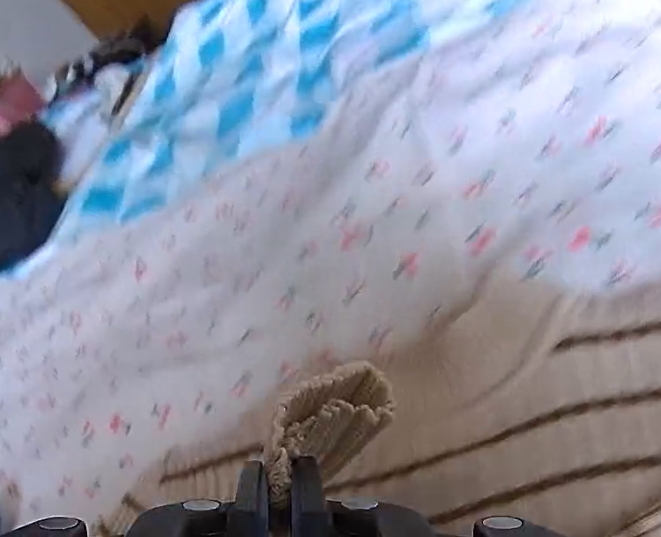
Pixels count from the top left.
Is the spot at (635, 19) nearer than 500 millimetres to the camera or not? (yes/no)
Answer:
Yes.
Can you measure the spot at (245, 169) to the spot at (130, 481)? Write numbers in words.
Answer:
Three hundred three millimetres.
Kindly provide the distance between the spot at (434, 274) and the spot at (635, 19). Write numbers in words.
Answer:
Two hundred thirty-four millimetres.
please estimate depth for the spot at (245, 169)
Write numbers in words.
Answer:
Five hundred eighty-five millimetres.
